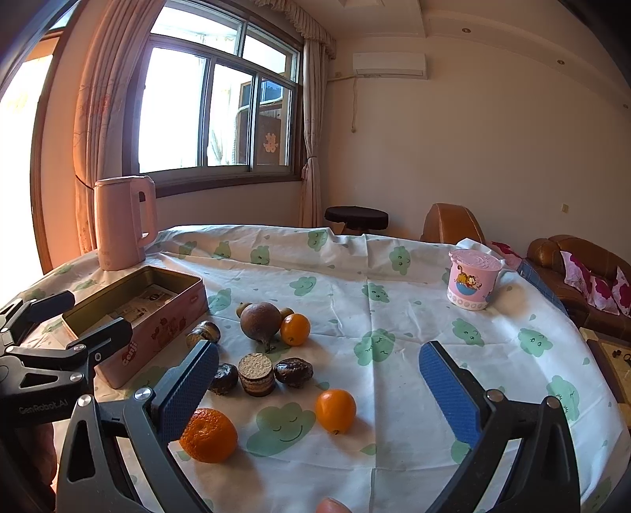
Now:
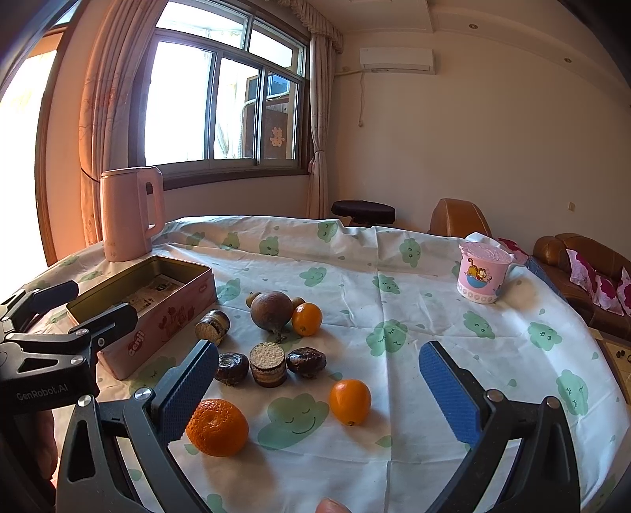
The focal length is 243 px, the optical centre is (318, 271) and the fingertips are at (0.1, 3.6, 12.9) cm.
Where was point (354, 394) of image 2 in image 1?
[340, 404]
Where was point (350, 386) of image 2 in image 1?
[335, 395]
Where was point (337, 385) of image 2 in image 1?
[323, 395]
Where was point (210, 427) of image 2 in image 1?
[200, 435]
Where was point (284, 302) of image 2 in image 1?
[273, 312]
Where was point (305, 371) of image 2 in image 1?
[292, 381]
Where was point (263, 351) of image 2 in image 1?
[251, 361]
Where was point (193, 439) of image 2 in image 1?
[184, 446]
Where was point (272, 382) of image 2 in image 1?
[260, 392]
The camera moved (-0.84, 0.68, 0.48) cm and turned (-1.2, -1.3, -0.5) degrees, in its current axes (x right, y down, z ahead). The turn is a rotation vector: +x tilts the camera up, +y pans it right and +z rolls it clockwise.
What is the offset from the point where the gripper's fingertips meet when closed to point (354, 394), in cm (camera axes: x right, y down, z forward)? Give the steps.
Same point in image 1: (340, 404)
Lens distortion: too large to triangulate
Depth by eye ~ 16.6 cm
Right of the camera ~ 2.8 cm
Down from the camera ~ 9.3 cm
From the fingertips = (right, down, depth) - fingertips = (2.8, 9.3, 16.6) - (0.1, 3.6, 12.9) = (2.7, 5.7, 3.7) cm
Is that point where the fingertips would close? no
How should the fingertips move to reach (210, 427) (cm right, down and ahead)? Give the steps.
Same point in image 1: (200, 435)
Lens distortion: too large to triangulate
Depth by eye ~ 12.3 cm
Right of the camera ~ -7.1 cm
Down from the camera ~ 10.2 cm
From the fingertips = (right, down, depth) - fingertips = (-7.1, 10.2, 12.3) - (0.1, 3.6, 12.9) = (-7.2, 6.6, -0.6) cm
Is that point where the fingertips would close? no
